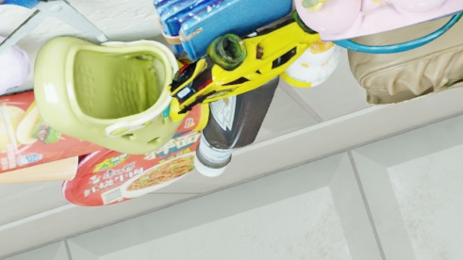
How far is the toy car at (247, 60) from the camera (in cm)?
66.7
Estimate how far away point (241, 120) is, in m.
0.827
